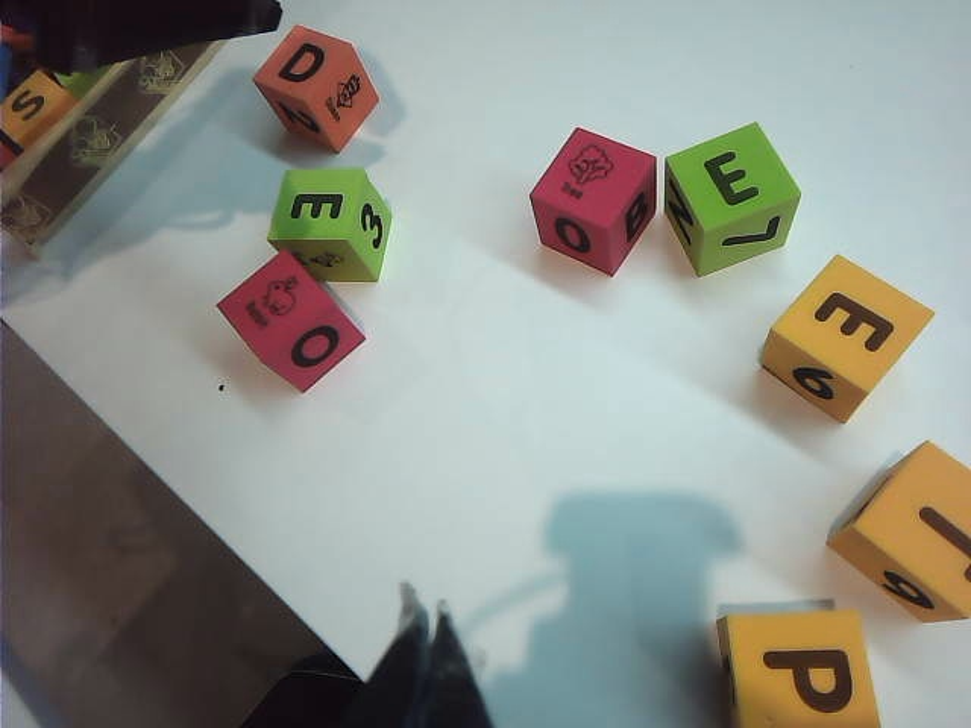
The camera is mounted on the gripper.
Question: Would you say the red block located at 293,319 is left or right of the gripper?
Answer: For alignment with the red block located at 293,319, the direction of travel is left.

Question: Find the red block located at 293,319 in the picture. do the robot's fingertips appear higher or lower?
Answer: The robot's fingertips are lower in the picture.

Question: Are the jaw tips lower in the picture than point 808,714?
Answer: No.

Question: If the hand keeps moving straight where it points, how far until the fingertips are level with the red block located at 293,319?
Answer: The fingertips would come level with the red block located at 293,319 after a forward move of 0.272 m.

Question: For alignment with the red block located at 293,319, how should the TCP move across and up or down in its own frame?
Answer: The sideways and vertical offset from the gripper's axis to the red block located at 293,319 is 0.107 m left and 0.097 m down.

